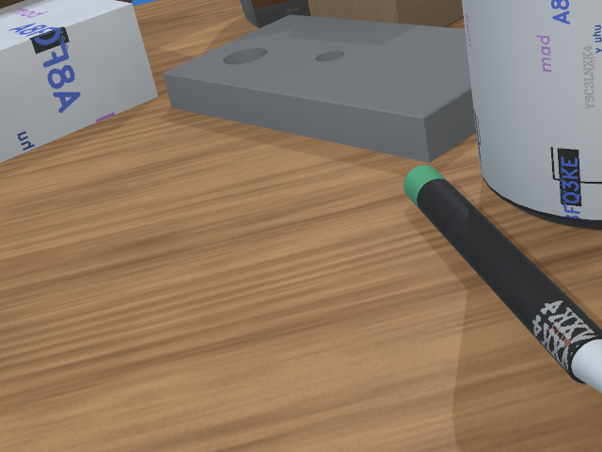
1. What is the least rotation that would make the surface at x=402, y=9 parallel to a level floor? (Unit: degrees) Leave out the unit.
89
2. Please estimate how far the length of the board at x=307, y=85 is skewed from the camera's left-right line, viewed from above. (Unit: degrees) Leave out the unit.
45
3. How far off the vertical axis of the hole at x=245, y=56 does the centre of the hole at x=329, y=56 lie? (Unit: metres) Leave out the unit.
0.037
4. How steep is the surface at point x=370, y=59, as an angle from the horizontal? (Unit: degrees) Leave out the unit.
0
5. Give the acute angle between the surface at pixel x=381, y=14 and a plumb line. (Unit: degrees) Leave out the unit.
0
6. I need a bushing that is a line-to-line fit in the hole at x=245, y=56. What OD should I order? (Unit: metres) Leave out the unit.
0.017
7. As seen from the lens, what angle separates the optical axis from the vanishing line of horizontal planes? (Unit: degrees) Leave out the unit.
28
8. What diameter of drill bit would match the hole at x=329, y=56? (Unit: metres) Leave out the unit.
0.011
